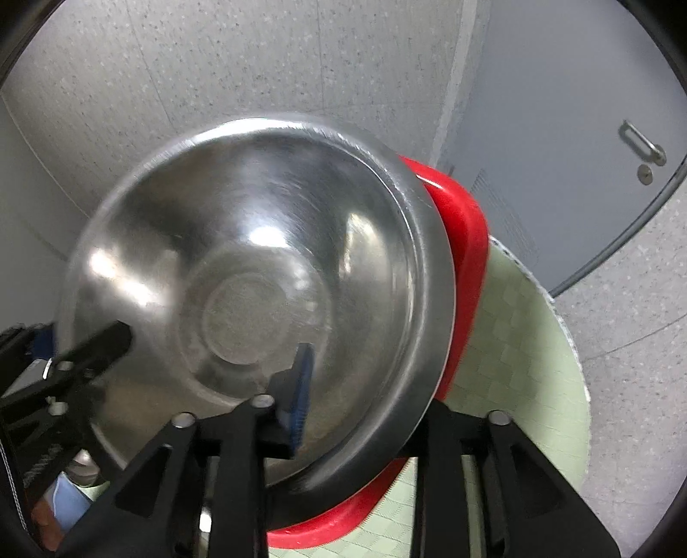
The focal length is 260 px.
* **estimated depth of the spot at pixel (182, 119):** 787 millimetres
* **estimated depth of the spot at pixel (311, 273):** 170 millimetres
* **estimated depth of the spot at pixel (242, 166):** 149 millimetres
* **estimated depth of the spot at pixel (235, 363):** 162 millimetres
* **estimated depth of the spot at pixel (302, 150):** 133 millimetres
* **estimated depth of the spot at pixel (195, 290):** 178 millimetres
